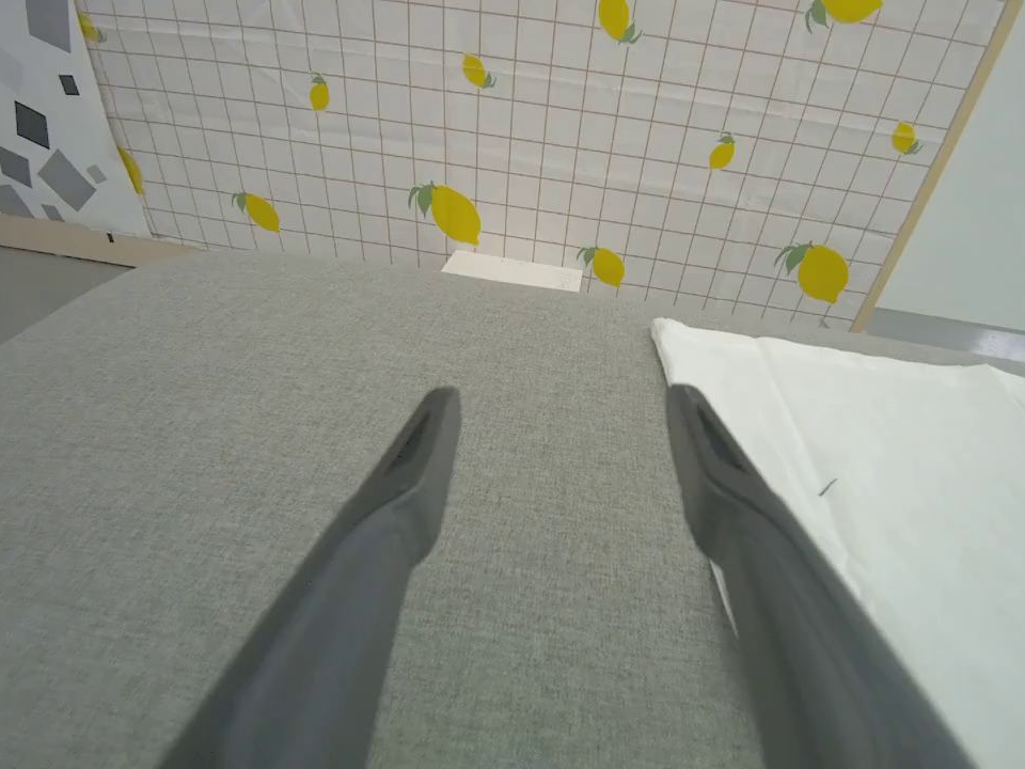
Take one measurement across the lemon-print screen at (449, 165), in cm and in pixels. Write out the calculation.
True size ≈ 119.2 cm
Edge pixels: (138, 165), (944, 165)
Size in pixels = 944 − 138 = 806 px
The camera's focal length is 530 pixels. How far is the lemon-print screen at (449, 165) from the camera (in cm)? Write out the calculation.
Distance from the camera = focal length × true size ÷ size in pixels = 530 × 119.2 ÷ 806 = 78.4 cm
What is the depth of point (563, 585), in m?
0.17
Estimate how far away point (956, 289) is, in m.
0.94
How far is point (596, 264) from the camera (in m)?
0.83
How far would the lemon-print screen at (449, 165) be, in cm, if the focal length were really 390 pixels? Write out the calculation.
Distance from the camera = focal length × true size ÷ size in pixels = 390 × 119.2 ÷ 806 = 57.7 cm
